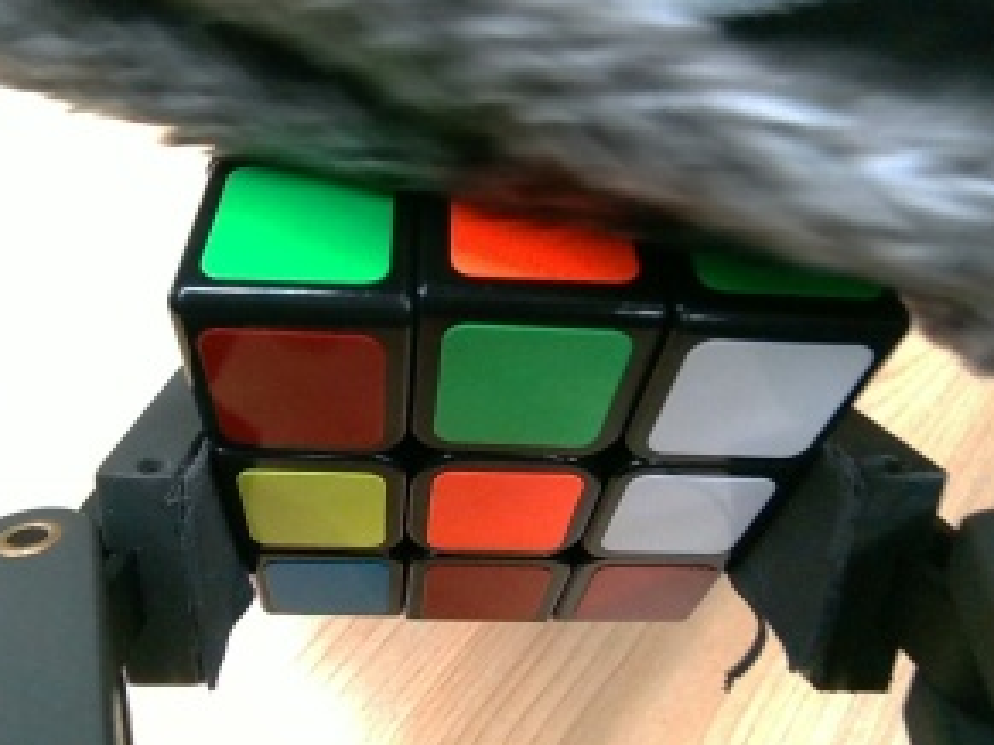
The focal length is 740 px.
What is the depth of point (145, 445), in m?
0.079
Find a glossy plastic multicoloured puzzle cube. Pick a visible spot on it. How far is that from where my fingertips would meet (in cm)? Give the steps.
Where the fingertips would meet: pixel (465, 431), depth ~ 11.4 cm
Glossy plastic multicoloured puzzle cube: pixel (520, 404), depth ~ 7.4 cm
Forward = object depth - fingertip depth = 7.4 - 11.4 = -4.0 cm
Right of the fingertips ~ 0.2 cm
Down from the fingertips ~ -0.5 cm
Straight-line distance = sqrt(forward**2 + right**2 + down**2) = sqrt((-4.0)**2 + 0.2**2 + (-0.5)**2) = 4.0 cm
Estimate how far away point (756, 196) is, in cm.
6.5
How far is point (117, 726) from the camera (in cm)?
5.2
